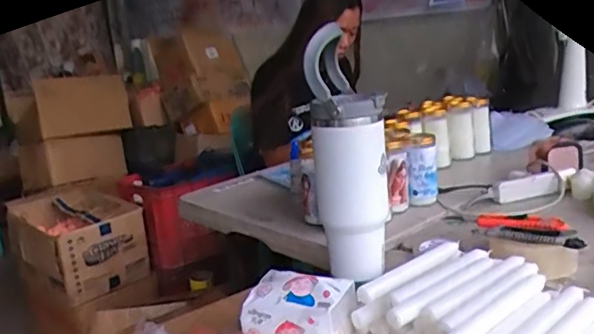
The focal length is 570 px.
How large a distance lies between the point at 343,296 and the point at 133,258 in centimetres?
145.0

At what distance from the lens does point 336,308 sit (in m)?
0.667

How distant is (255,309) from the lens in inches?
27.16

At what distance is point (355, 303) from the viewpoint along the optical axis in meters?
0.705

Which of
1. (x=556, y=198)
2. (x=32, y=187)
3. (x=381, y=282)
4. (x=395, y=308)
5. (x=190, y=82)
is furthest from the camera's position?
(x=190, y=82)

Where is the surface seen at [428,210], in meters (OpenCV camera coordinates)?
(0.267, 0.089, 1.148)

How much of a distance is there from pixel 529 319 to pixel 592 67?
128.2 centimetres

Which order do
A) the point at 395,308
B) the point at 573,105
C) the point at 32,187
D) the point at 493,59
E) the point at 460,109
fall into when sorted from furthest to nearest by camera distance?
the point at 32,187
the point at 493,59
the point at 573,105
the point at 460,109
the point at 395,308

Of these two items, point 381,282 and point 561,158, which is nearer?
point 381,282

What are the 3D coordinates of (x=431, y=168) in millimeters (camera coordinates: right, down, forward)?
(271, 4, 1141)

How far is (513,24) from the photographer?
1.592 meters

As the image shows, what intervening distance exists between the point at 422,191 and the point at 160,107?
1923mm

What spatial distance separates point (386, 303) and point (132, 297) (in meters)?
1.594

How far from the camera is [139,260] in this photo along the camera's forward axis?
6.647ft

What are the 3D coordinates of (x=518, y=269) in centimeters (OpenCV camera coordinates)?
(28.3, 13.1, 72.3)

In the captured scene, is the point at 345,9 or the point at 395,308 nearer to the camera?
the point at 395,308

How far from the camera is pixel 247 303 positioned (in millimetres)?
691

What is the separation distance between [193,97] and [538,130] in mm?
1732

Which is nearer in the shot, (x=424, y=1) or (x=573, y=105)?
(x=573, y=105)

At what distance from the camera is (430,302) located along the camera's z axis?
661mm

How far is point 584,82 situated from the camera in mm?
1660

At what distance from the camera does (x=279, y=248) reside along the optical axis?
3.671 feet

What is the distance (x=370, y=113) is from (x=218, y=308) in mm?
424
